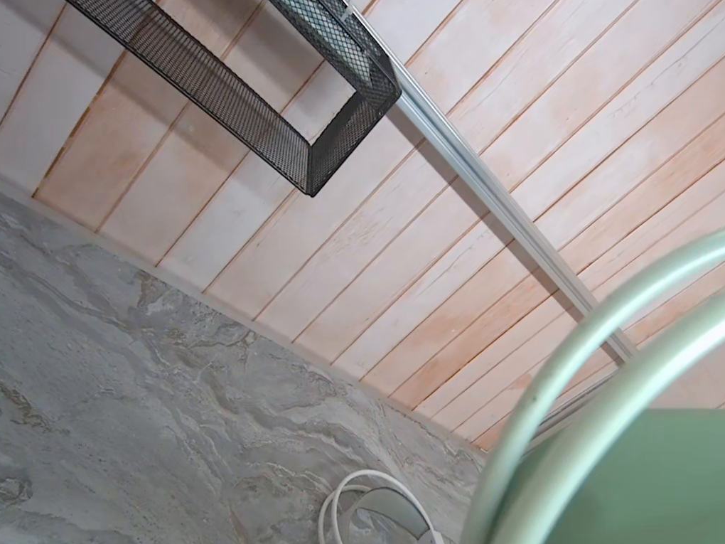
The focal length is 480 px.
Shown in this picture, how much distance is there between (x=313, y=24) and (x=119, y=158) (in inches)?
12.42

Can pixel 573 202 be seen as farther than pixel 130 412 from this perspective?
Yes

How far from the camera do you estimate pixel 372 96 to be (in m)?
0.457

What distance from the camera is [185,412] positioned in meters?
0.574

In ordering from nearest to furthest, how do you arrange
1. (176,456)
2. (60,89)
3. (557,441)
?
1. (557,441)
2. (176,456)
3. (60,89)

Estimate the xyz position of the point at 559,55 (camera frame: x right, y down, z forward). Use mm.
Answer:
(247, -251, 591)

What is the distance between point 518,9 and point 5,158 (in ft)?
1.930

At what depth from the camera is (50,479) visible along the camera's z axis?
44.9 cm

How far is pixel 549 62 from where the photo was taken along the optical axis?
0.596m

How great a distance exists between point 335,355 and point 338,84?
405 mm

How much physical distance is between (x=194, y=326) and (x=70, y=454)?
0.712ft

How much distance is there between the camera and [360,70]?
459 millimetres

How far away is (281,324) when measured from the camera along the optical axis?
2.595ft

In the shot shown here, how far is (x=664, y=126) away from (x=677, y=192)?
11.5 centimetres

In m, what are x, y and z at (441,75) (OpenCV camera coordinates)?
(0.101, -0.219, 0.604)

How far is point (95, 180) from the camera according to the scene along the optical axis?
0.656m

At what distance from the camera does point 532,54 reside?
0.591 metres

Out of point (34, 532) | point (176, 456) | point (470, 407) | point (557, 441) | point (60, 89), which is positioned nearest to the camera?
point (557, 441)

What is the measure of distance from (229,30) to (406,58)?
0.611ft

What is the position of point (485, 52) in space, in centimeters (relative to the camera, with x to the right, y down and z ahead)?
(15.1, -24.3, 59.0)

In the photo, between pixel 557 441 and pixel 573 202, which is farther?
pixel 573 202

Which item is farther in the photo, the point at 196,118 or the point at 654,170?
the point at 654,170

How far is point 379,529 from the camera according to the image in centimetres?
64.2
